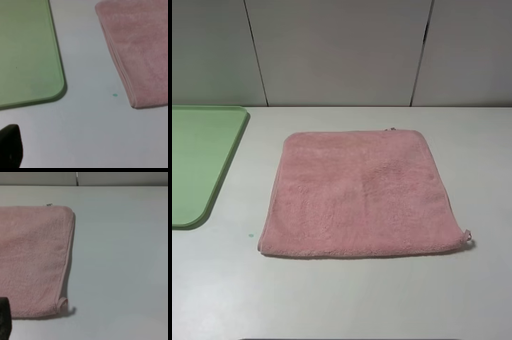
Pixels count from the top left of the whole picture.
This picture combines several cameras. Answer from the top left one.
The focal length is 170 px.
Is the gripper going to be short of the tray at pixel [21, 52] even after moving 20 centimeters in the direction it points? yep
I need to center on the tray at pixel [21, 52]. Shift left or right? It's left for the tray at pixel [21, 52].
